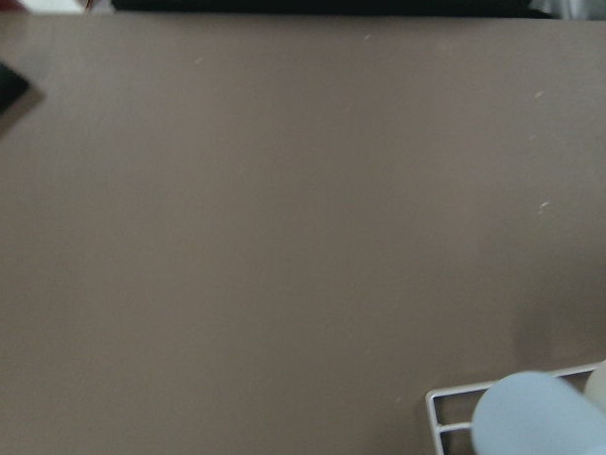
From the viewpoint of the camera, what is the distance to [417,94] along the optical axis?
410mm

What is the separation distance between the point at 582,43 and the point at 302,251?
1.043 feet

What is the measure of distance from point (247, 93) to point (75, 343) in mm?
257

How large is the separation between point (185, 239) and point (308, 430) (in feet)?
0.61

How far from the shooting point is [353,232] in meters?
0.39

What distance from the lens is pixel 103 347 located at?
1.243 feet

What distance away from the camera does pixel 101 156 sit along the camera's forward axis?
0.41m

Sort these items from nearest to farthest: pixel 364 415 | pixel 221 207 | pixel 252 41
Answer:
pixel 364 415 < pixel 221 207 < pixel 252 41

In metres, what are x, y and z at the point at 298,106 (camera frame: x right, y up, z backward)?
(-0.004, 0.107, -0.410)

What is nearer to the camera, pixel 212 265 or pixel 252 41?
pixel 212 265

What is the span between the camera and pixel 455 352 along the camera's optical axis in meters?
0.37

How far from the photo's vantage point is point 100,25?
430 mm

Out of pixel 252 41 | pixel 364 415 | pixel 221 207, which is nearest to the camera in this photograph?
pixel 364 415

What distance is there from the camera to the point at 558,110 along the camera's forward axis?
0.40 meters

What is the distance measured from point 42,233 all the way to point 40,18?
0.672 feet

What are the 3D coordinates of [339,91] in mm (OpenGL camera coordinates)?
(32, 121, -412)

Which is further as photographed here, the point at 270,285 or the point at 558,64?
the point at 558,64

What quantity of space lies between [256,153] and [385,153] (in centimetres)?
11.2

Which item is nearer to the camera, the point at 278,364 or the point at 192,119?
the point at 278,364

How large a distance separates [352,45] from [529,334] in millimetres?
293

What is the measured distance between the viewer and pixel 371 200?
394 mm

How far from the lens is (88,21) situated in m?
0.43

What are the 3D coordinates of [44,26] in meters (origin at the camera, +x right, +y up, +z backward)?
(-0.241, 0.187, -0.430)
